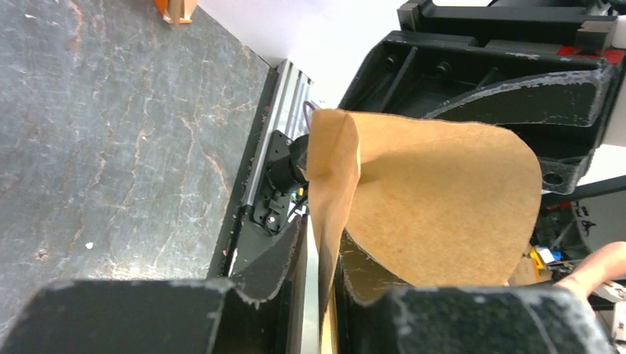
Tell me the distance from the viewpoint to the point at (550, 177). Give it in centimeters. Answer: 14 cm or so.
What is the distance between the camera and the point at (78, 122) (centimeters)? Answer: That's 41 cm.
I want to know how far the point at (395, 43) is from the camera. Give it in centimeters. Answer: The camera is 16 cm from the point at (395, 43).
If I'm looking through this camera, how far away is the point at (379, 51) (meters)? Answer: Somewhere near 0.17 m.
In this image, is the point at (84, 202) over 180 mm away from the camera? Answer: Yep
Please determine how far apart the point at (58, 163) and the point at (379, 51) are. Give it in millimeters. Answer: Somewhere around 389 mm.
